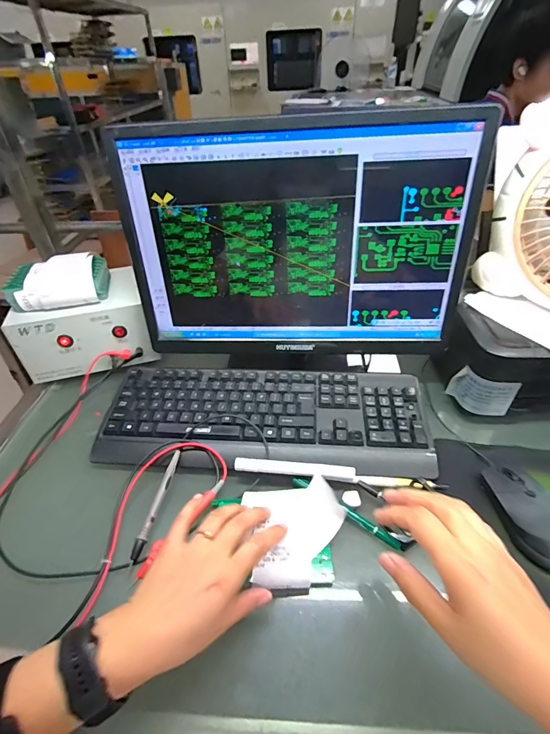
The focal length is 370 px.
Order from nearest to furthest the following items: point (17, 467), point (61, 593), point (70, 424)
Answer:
1. point (61, 593)
2. point (17, 467)
3. point (70, 424)

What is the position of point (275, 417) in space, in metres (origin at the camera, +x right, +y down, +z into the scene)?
(0.000, 0.068, 0.491)

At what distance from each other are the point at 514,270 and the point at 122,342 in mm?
585

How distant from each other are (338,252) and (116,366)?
39.2 cm

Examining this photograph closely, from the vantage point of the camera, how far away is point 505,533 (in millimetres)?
386

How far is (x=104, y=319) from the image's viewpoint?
56.6cm

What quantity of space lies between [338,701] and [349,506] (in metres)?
0.166

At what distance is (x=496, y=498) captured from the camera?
402mm

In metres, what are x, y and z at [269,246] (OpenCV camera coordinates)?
(-0.008, -0.155, 0.473)

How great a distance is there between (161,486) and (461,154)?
1.656 feet

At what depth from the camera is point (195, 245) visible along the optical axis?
1.575 ft

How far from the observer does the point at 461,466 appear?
1.494 ft

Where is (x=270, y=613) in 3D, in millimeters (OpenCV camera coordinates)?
(-4, 234, 349)

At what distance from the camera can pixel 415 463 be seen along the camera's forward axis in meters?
0.450

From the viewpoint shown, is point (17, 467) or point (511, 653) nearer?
point (511, 653)

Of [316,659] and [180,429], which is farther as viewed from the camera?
[180,429]

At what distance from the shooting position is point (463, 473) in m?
0.446

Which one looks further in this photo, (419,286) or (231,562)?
(419,286)

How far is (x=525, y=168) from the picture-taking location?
0.440m

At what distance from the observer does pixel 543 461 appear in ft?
1.506

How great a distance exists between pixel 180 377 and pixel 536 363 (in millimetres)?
474

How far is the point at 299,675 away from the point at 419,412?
325mm

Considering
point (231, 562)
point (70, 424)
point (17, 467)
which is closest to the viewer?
point (231, 562)
